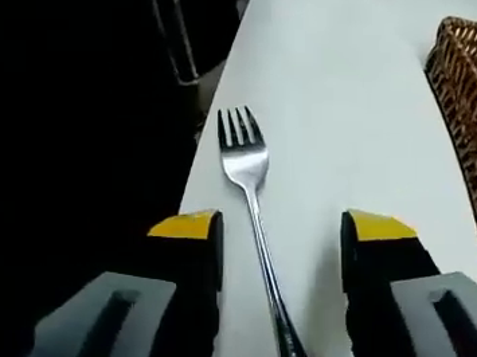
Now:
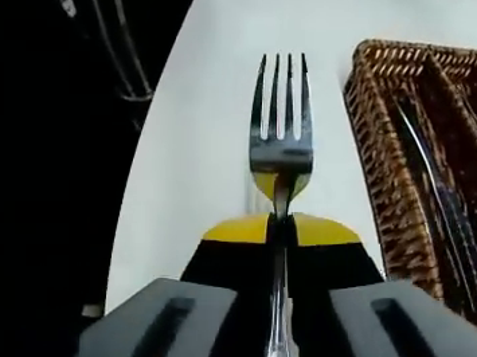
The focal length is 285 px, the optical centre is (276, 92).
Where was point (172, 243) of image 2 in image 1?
[255, 219]
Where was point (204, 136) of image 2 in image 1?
[290, 102]
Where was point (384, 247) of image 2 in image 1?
out of view
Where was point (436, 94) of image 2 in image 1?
out of view
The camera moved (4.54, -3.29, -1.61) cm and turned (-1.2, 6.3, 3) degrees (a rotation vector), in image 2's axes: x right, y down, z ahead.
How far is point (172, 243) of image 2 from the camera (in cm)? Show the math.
In image 1: (255, 219)
Lens distortion: too large to triangulate
Depth ≈ 16.1 cm
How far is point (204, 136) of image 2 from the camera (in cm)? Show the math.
In image 1: (290, 102)
Lens distortion: small
Corrected for the turn = (290, 102) rotated by (1.2, -6.3, -3) degrees = (259, 96)
Parallax in x = 259 - 204 = 55 px
Pixels from centre = 259 - 276 = -17 px
Depth = (focal length * move right - pixels from centre * move ahead) / parallax = (285 * 4.54 - (-17) * (-1.61)) / 55 = (1293.9 - 27.37) / 55 = 1266.53 / 55 = 23.0 cm
